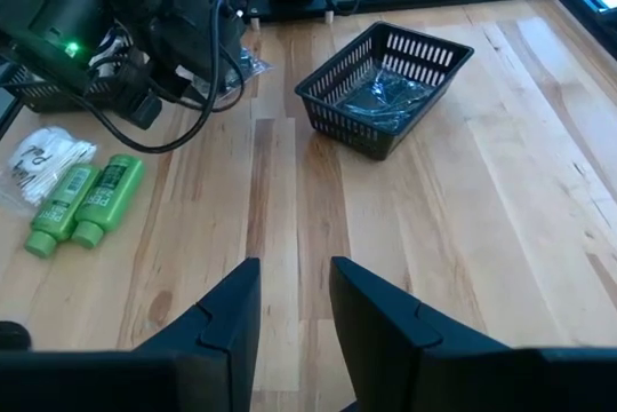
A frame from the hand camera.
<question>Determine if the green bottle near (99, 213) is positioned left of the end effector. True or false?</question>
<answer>true</answer>
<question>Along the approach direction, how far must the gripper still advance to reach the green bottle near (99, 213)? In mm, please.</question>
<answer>210 millimetres.</answer>
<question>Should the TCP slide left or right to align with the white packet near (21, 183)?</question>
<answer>From what I can see, left.</answer>
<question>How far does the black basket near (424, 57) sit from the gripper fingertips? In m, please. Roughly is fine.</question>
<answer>0.38 metres, roughly.</answer>
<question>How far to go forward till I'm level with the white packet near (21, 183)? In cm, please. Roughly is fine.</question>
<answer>26 centimetres forward.</answer>
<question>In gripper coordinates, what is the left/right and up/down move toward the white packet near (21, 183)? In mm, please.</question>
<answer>Shift 261 millimetres left and 54 millimetres down.</answer>
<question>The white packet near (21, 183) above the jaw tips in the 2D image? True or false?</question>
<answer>True.</answer>
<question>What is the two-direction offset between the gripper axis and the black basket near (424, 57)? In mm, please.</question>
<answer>It's 161 millimetres right and 66 millimetres up.</answer>
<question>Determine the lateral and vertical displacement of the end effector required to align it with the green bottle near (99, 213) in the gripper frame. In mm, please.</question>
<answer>It's 159 millimetres left and 66 millimetres down.</answer>
